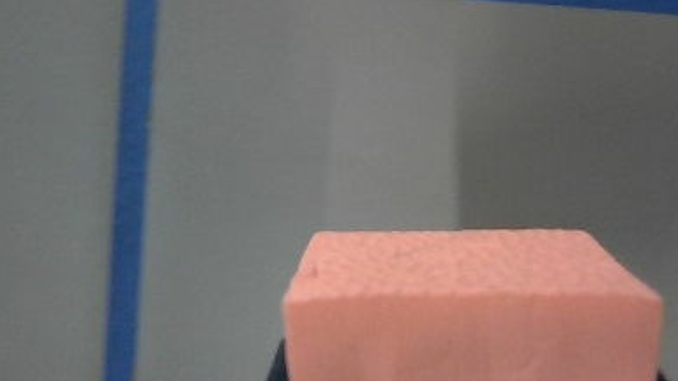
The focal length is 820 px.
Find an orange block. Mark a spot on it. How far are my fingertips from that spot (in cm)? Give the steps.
Where the fingertips would meet: pixel (456, 379), depth ≈ 16.0 cm
Orange block: pixel (475, 367), depth ≈ 12.9 cm
Ahead = object depth - fingertip depth = 12.9 - 16.0 = -3.1 cm
Right of the fingertips ≈ 0.1 cm
Down from the fingertips ≈ -1.3 cm
Distance = √(ahead² + right² + down²) = √((-3.1)² + 0.1² + (-1.3)²) = 3.4 cm
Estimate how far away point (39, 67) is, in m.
0.25
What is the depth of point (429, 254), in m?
0.15
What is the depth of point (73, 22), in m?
0.25
